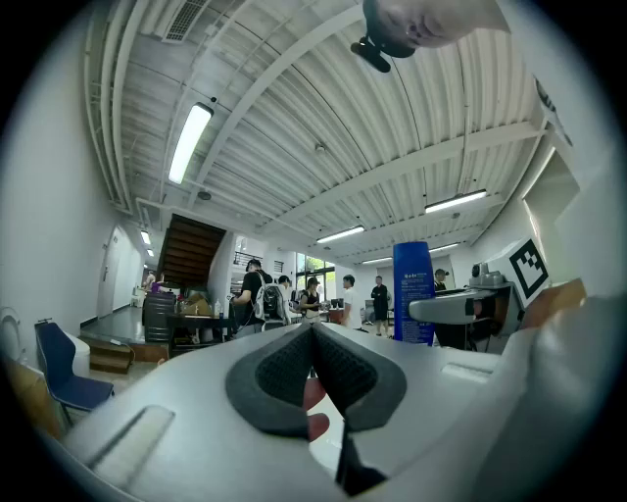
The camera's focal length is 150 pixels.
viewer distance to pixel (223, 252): 124.2 inches
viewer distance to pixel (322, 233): 157.5 inches
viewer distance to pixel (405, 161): 62.2 inches
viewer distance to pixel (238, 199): 93.9 inches
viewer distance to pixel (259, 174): 74.6 inches
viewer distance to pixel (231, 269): 115.4 inches
